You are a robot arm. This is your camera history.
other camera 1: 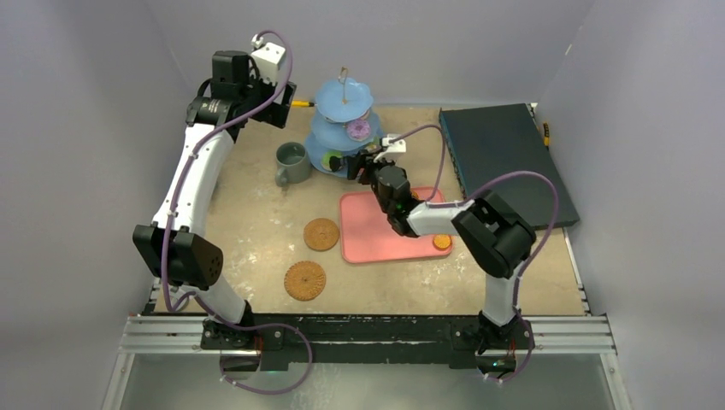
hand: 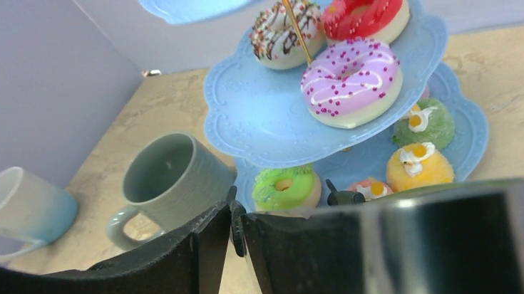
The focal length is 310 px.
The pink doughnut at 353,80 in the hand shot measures 6 cm across.
